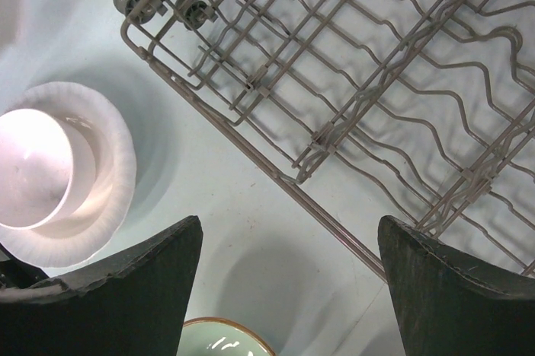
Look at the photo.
Q1. Someone wants to drag the pale green bowl located at 218,342 to the dish rack located at 415,110. Do they drag it right or left in the picture?
A1. right

Q2. so is the white bowl located at 33,163 within 60 cm of the fingertips in a straight line or what? (yes/no)
A2. Yes.

Q3. If the robot picked up the pale green bowl located at 218,342 and carried it over to the dish rack located at 415,110, would it move up or down in the image?
A3. up

